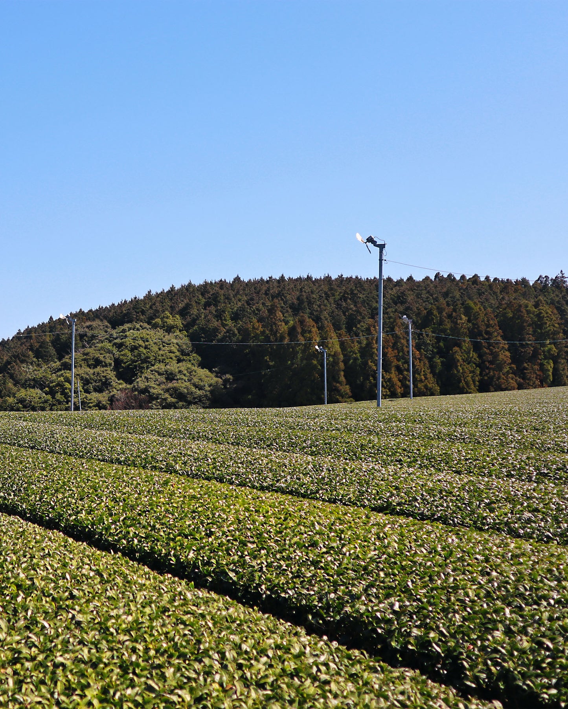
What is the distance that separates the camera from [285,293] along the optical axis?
7575 centimetres

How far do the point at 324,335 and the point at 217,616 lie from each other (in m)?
52.4

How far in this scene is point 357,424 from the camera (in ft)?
63.8

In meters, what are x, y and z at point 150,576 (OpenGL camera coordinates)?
(-1.74, -2.89, -6.91)

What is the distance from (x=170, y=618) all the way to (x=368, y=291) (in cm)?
7063

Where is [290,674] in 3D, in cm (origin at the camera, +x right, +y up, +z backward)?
(5, -279, -462)

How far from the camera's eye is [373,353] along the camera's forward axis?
53781mm

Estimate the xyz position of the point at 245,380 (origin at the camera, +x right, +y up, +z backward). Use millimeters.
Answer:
(-4291, -2955, -59062)

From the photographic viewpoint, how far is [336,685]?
4.48 meters

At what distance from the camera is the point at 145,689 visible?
167 inches

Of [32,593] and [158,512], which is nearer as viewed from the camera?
[32,593]

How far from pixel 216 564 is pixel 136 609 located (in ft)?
6.10

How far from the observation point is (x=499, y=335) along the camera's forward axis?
57000 mm

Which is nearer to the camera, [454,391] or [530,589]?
[530,589]

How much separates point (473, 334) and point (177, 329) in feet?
116

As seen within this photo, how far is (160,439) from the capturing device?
17.4 m

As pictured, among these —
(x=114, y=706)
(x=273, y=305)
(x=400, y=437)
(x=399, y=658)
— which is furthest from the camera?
(x=273, y=305)

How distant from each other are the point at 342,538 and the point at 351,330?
54729 mm

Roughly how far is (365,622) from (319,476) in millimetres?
6154

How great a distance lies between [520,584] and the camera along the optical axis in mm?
6281

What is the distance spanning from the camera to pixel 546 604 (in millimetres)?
5906

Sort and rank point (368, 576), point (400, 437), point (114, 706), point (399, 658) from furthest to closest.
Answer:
point (400, 437)
point (368, 576)
point (399, 658)
point (114, 706)

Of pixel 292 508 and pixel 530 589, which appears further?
pixel 292 508
